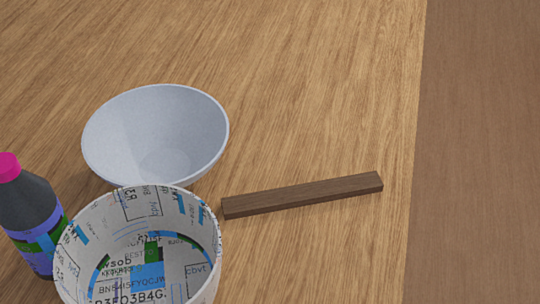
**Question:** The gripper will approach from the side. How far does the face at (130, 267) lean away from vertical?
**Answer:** 90 deg

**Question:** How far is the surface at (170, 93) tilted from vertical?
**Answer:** 22 deg

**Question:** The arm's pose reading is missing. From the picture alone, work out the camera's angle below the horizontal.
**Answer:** 48 deg

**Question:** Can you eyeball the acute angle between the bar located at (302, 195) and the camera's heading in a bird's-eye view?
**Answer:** 76 deg

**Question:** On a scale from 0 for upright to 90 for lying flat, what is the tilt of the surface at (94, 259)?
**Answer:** 12 deg

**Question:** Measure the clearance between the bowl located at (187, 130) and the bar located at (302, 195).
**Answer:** 1.6 inches

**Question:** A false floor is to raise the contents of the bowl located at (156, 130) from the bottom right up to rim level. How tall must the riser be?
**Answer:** 2.9 inches

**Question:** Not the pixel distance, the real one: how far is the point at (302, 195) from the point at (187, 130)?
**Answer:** 8.0 inches

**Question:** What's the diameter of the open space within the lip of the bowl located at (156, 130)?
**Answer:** 7.5 inches

